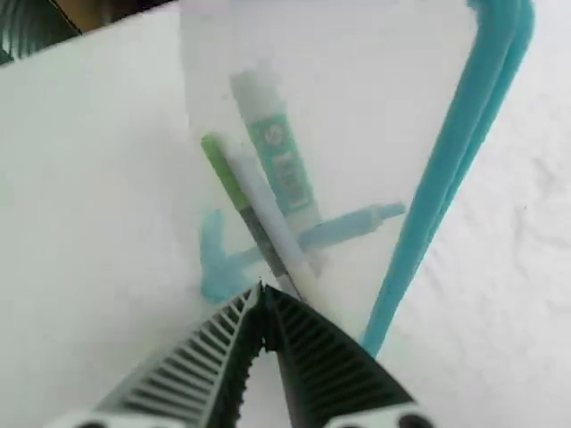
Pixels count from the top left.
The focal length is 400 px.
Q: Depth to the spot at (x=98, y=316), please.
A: The spot at (x=98, y=316) has a depth from the camera of 29.9 cm.
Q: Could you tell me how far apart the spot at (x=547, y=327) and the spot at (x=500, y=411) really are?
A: Measured in 3D, the distance from the spot at (x=547, y=327) to the spot at (x=500, y=411) is 5.3 cm.
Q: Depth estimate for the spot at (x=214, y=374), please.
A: The spot at (x=214, y=374) has a depth from the camera of 9.1 cm.
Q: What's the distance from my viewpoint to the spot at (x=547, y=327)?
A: Seen from the camera, the spot at (x=547, y=327) lies at a depth of 22.2 cm.
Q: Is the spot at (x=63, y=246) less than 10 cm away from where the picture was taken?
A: no
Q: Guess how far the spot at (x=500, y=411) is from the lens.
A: The spot at (x=500, y=411) appears at a camera distance of 21.7 cm.
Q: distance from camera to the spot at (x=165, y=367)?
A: The spot at (x=165, y=367) sits 9.1 cm from the camera.
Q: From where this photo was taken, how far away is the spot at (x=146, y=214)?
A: The camera's distance to the spot at (x=146, y=214) comes out to 31.6 cm.
